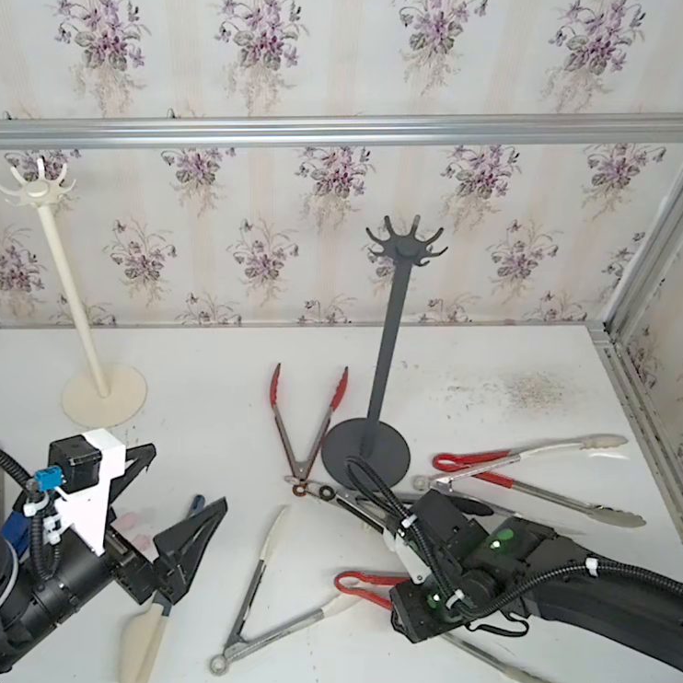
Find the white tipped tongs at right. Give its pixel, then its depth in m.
(586, 445), 1.067 m
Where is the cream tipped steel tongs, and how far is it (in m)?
(237, 643), 0.851 m
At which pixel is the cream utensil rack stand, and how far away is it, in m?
(100, 398), 1.118 m
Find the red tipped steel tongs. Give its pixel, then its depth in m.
(300, 468), 1.024 m
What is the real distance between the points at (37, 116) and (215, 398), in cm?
49.9
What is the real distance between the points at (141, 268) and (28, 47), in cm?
38.4
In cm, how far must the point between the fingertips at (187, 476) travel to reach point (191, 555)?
7.3
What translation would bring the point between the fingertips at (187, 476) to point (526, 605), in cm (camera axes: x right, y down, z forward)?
29.9, 11.4, 0.2
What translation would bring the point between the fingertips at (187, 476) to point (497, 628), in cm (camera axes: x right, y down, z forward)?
30.3, 16.6, 9.3
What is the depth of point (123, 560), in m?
0.501
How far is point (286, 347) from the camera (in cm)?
122.8
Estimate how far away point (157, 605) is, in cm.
86.6
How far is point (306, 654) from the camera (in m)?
0.862
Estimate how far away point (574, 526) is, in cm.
98.1
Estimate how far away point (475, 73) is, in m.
0.945
